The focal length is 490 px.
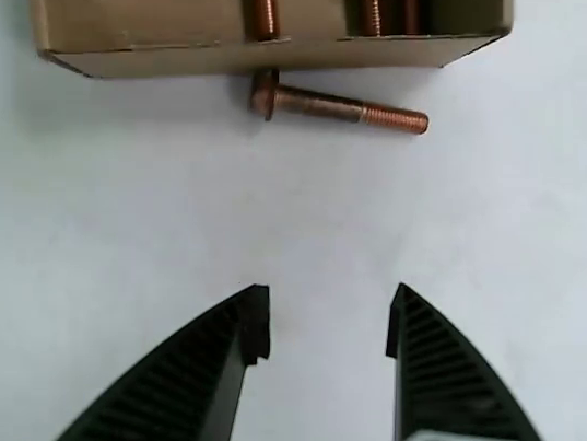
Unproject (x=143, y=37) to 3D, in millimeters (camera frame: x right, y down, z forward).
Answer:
(-62, -76, 208)

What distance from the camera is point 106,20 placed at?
20.5cm

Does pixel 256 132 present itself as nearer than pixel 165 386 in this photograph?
No

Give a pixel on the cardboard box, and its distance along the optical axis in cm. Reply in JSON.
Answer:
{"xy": [162, 50], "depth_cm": 16.4}

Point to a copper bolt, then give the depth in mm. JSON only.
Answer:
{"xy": [338, 106], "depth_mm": 205}

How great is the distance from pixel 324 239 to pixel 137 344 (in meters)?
0.10

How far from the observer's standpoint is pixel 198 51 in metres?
0.17

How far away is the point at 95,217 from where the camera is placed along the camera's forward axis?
213 millimetres

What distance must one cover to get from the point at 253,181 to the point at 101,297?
0.274ft

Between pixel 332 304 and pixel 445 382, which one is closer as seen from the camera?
pixel 445 382

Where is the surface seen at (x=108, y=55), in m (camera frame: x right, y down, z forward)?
(-0.061, -0.054, 0.164)

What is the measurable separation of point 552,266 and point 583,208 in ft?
0.10

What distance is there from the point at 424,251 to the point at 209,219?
9.8 centimetres

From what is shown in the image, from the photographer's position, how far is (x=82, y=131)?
0.21 metres

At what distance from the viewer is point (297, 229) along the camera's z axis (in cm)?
21.9

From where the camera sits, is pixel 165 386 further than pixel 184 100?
No

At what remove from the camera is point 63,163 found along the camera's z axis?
211mm

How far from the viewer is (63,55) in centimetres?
16.1

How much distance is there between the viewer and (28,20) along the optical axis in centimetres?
20.6
